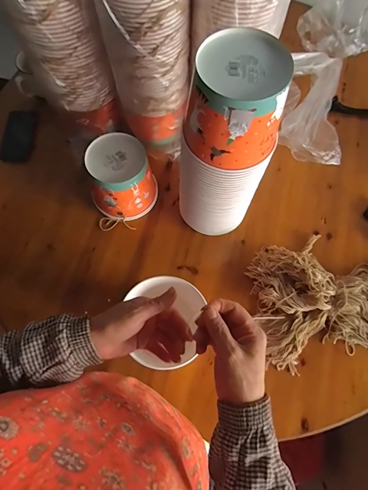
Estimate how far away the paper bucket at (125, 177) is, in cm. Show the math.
Endpoints: (121, 132), (122, 220)
Actual span ~ 20.5 cm
Span in pixels = sqrt((122 - 121)**2 + (220 - 132)**2) = 88 px
Focal length ~ 310 px
Depth = focal length * actual span / span in pixels = 310 * 20.5 / 88 = 72.2 cm
